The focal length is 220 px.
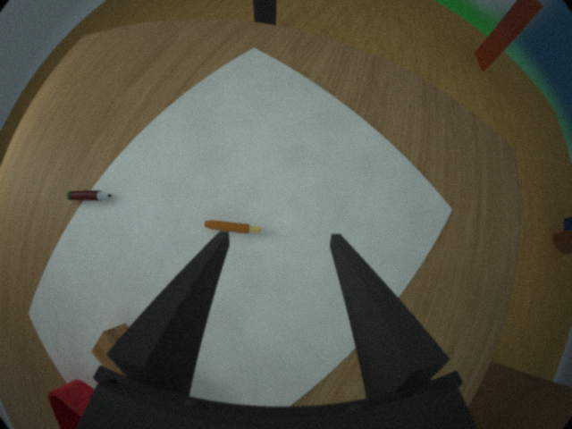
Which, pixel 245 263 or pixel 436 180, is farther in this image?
pixel 436 180

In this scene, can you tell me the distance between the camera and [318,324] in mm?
180

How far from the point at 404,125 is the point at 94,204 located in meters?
0.394

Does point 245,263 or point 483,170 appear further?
point 483,170

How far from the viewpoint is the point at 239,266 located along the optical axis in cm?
18.8

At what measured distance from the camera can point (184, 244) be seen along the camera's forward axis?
189mm

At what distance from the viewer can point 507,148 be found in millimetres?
241

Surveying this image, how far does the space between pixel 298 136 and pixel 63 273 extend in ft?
1.145

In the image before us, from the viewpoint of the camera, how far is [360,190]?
206mm

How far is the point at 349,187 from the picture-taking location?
20.6 centimetres

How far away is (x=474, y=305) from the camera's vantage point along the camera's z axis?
188mm

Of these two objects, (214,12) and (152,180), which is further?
(214,12)

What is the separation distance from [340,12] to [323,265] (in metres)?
2.091

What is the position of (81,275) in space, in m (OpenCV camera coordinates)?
(-0.248, 0.074, 0.174)

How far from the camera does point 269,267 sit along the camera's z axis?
0.620 ft

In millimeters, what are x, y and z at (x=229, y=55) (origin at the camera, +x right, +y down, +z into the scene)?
(-79, -221, 241)

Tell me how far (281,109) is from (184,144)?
0.112 meters
